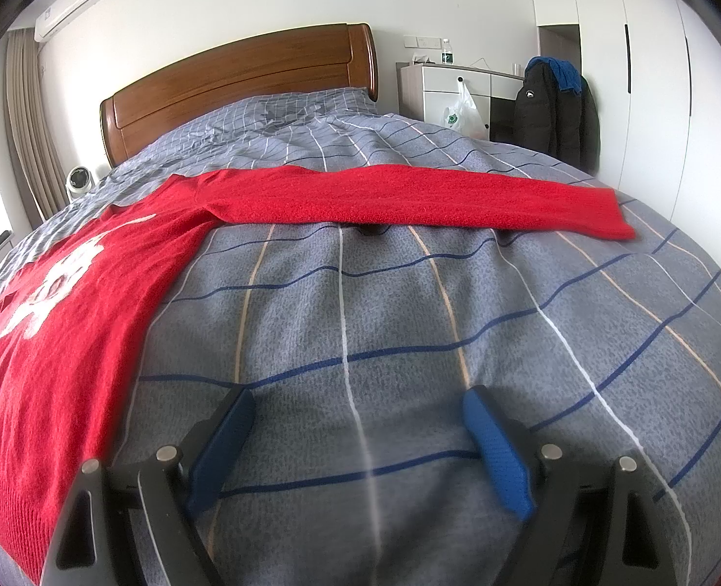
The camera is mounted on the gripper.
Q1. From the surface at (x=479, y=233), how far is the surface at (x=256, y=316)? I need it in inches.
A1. 5 in

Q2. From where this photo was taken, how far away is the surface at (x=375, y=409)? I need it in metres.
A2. 0.09 m

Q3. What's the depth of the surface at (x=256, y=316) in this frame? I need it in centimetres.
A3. 13 cm

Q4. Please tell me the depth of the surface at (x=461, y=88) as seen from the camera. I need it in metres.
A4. 1.24 m

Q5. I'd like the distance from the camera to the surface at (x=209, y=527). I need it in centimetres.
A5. 6 cm

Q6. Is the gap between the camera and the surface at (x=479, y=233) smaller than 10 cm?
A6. No

